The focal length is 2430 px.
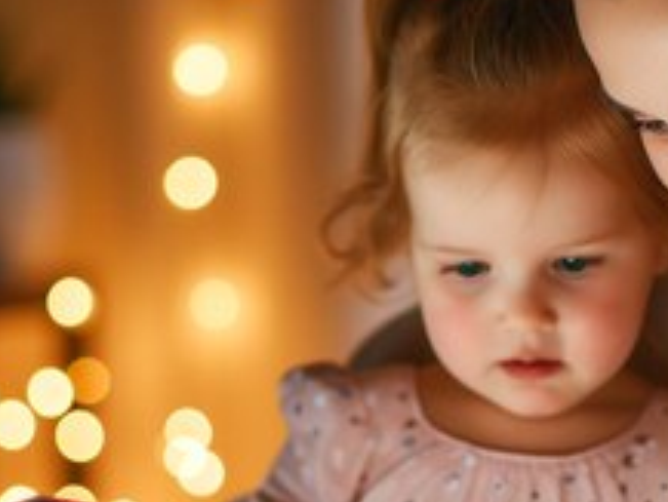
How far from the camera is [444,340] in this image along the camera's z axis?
1.48 meters

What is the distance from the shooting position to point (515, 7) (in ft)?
4.78

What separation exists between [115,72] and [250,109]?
201mm

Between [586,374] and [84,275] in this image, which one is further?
[84,275]

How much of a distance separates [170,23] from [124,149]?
0.18m

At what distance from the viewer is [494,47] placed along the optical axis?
1.45 m

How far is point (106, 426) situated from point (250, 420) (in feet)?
0.64

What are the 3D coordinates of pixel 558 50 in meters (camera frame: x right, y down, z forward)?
(0.13, -0.12, 1.44)

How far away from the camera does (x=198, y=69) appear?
325 centimetres

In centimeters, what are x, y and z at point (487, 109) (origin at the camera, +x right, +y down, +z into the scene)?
(9, -8, 144)

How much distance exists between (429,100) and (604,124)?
11cm

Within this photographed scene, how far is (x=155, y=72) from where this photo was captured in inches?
128

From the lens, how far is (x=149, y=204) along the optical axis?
3.26m

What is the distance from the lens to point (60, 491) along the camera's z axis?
10.5 feet

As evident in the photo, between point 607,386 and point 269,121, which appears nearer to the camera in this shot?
point 607,386

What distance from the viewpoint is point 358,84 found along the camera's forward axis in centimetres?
321

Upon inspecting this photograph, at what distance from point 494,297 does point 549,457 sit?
4.6 inches

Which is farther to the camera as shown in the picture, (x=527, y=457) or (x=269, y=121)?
(x=269, y=121)

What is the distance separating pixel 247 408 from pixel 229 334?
0.33ft

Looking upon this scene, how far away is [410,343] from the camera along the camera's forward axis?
65.2 inches

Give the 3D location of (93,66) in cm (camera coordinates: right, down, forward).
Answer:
(-33, -25, 335)
